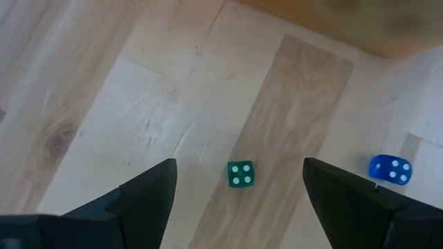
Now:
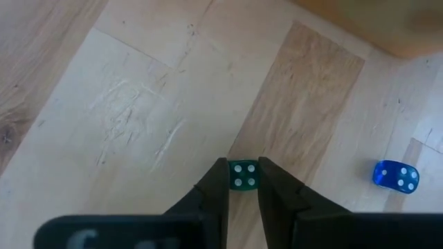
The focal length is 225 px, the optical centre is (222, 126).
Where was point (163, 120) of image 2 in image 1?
[175, 126]
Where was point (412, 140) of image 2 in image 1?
[408, 134]
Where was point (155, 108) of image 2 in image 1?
[168, 117]
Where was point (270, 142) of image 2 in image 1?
[268, 141]
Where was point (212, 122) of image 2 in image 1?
[216, 126]
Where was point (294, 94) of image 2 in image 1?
[288, 98]
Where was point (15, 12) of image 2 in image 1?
[65, 50]
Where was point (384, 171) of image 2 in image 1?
[378, 165]
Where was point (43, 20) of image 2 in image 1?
[83, 54]
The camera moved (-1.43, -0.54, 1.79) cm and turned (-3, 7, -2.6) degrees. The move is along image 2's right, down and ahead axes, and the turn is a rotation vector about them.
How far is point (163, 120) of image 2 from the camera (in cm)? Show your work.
Match in image 1: (175, 126)
Lens distortion: small
Without the rotation = (175, 126) rotated by (3, -7, 2.6) degrees = (146, 111)
Shift in x = 146 - 163 = -17 px
Pixels from centre = 146 - 222 = -76 px
Depth = (focal length × move right - pixels from centre × move ahead) / shift = (225 × (-1.43) - (-76) × 1.79) / (-17) = (-321.75 - (-136.04)) / (-17) = -185.71 / (-17) = 10.9 cm
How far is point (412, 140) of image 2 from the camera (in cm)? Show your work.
Match in image 1: (408, 134)
Lens distortion: small
Without the rotation = (408, 134) rotated by (3, -7, 2.6) degrees = (365, 129)
Shift in x = 365 - 412 = -47 px
Pixels from centre = 365 - 222 = 143 px
Depth = (focal length × move right - pixels from centre × move ahead) / shift = (225 × (-1.43) - 143 × 1.79) / (-47) = (-321.75 - 255.97) / (-47) = -577.72 / (-47) = 12.3 cm
